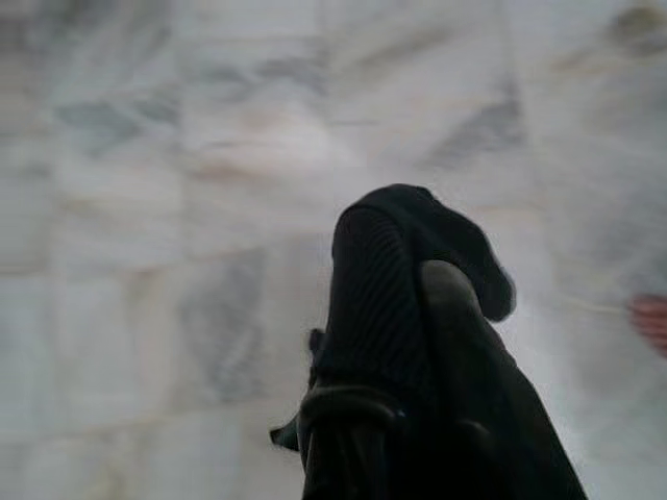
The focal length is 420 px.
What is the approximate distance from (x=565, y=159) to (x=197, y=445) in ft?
2.681

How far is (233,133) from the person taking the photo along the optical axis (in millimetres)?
801

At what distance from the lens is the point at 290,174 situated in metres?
0.776

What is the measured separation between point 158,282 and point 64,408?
0.929 feet

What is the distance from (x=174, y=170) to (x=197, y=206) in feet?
0.291

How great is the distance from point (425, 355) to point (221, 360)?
72.5 cm

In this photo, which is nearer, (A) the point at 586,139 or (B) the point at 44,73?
(A) the point at 586,139

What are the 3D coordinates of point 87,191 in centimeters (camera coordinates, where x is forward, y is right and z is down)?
(81.4, -48.4, -10.6)

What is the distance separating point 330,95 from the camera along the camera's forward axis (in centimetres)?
79.2

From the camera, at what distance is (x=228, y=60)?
32.67 inches

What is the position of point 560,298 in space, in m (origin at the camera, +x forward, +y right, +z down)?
(0.647, 0.351, 0.083)

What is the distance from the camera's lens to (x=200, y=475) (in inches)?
28.01

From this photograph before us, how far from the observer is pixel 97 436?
2.441 ft

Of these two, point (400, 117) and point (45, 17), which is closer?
point (400, 117)

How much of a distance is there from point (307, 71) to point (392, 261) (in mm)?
810

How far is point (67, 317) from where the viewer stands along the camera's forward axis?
0.776m

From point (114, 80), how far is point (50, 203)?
280 mm

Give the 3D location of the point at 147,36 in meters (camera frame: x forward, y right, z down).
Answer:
(0.867, -0.390, -0.434)

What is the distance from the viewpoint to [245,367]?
2.359 ft

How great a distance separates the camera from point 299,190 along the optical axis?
76.9cm

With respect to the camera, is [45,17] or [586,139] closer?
[586,139]
